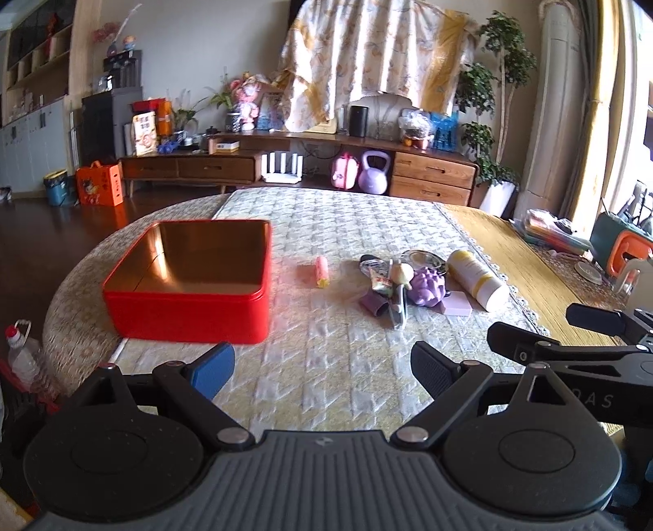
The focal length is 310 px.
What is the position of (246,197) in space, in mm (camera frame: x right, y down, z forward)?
(-172, -168, 656)

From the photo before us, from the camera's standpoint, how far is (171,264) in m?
0.414

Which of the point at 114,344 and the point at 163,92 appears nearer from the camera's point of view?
the point at 114,344

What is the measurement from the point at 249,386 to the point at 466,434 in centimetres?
23.9

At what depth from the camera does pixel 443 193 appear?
170.9 cm

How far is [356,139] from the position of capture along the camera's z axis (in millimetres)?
1789

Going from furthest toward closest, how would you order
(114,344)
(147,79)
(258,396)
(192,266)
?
(147,79) > (192,266) > (114,344) > (258,396)

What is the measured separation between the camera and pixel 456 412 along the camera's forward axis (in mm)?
66

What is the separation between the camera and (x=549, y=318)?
371 mm

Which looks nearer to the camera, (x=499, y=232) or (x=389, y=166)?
(x=499, y=232)

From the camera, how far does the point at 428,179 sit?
1.682 meters

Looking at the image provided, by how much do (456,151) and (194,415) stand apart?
216.7 centimetres

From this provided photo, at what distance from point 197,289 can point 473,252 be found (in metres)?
0.483

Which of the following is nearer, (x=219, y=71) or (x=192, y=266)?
(x=192, y=266)

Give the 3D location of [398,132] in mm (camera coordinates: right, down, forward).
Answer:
(506, -942, 1874)

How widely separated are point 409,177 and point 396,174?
81 millimetres

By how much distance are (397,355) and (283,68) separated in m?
1.936

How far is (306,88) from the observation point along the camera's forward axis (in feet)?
5.516

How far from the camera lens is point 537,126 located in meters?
1.405

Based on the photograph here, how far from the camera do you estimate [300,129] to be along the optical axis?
1.855 metres

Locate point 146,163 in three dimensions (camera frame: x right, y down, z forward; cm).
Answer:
(-128.3, -78.8, 185.6)

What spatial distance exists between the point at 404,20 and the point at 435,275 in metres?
1.895

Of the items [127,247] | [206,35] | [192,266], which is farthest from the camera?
[206,35]
